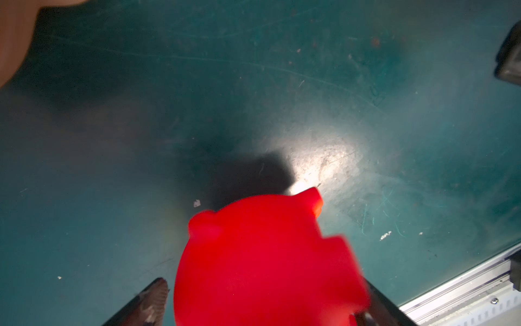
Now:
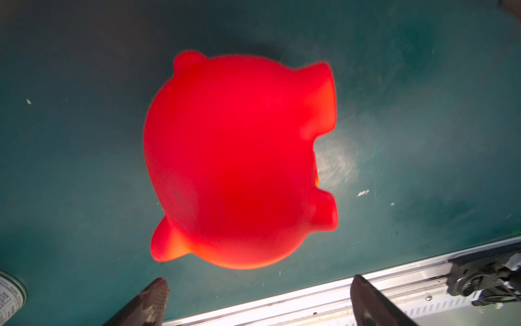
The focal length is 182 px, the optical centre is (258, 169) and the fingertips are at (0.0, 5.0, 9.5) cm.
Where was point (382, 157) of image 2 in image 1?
[394, 200]
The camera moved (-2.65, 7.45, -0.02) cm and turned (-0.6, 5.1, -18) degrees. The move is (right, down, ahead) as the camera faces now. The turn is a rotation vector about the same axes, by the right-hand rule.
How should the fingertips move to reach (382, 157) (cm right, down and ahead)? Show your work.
In image 1: (394, 200)
Lens distortion: small
Without the rotation = (394, 200) rotated by (0.6, -5.1, 18) degrees = (356, 232)
Disparity in y = 232 - 157 = 75 px
Pixels from centre = 232 - 169 = 63 px
Depth = (focal length · move down - pixels from centre · move ahead) / disparity = (182 · 7.45 - 63 · (-0.02)) / 75 = (1355.9 - (-1.26)) / 75 = 1357.16 / 75 = 18.1 cm
Right of the camera = (x - centre x) · depth / focal length = (382 - 258) · 18.1 / 182 = 12.3 cm
Down from the camera = (y - centre y) · depth / focal length = (157 - 169) · 18.1 / 182 = -1.2 cm
Offset = (right, down, depth) - fingertips = (12.3, -1.2, 18.1) - (0.0, 5.0, 9.5) = (12.3, -6.2, 8.6) cm
Between the fingers? no
